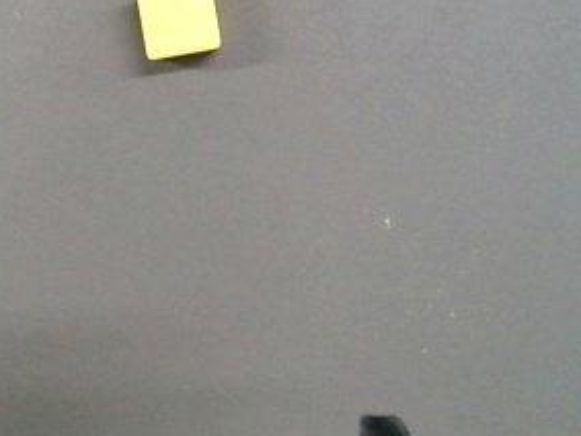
**Say the depth of point (446, 50). Measure in inches. Just the number.**
23

**Estimate how far from the lens point (325, 171) is. Measure in inches. Just the number.**
23

**How far off is point (152, 163) from whoever took this picture? Measure in inches. Just the number.**
23

**Going by depth from the camera, is point (288, 414) the nearer one relative to point (196, 40)? (yes/no)**
No

**What's the distance from my viewpoint to point (448, 134)? Measure in inches. Just the number.**
23

**Please compute the straight-line distance between point (288, 414) and point (317, 142). Measure in inches. Just the number.**
8

**Please compute the straight-line distance between point (446, 50) and point (448, 134). Measure in inches. Just the number.**
2

